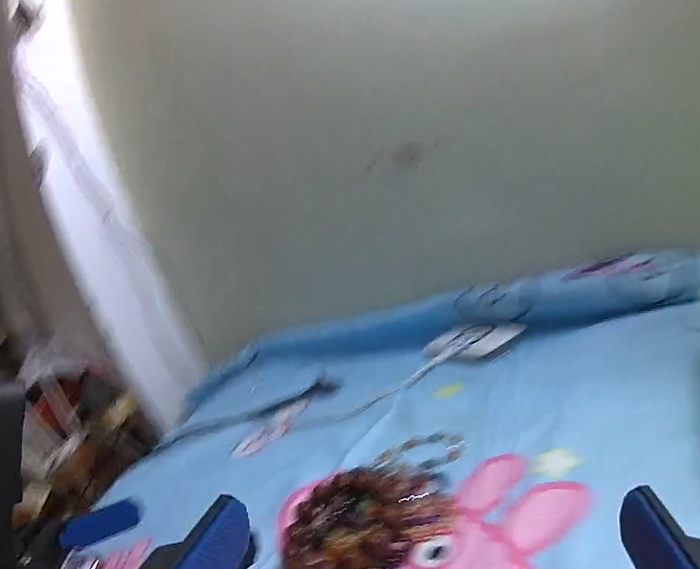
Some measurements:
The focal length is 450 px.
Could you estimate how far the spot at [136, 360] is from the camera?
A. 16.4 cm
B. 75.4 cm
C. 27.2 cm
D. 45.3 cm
B
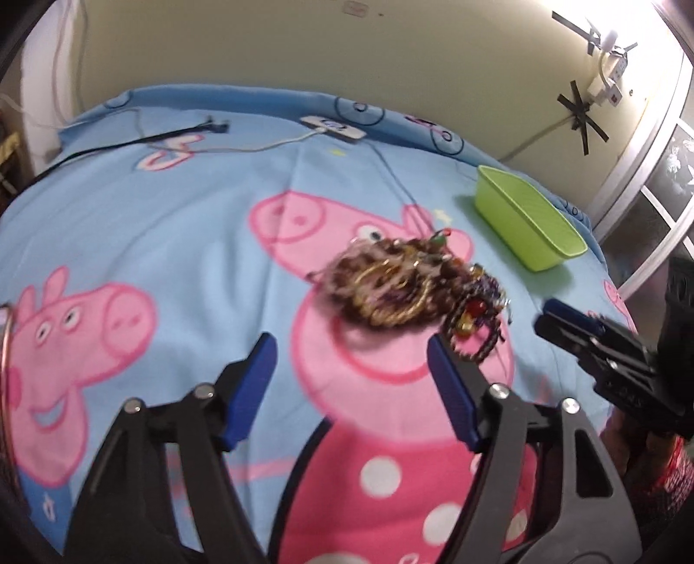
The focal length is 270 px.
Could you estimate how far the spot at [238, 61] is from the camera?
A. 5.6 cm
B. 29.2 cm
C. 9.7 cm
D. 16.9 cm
B
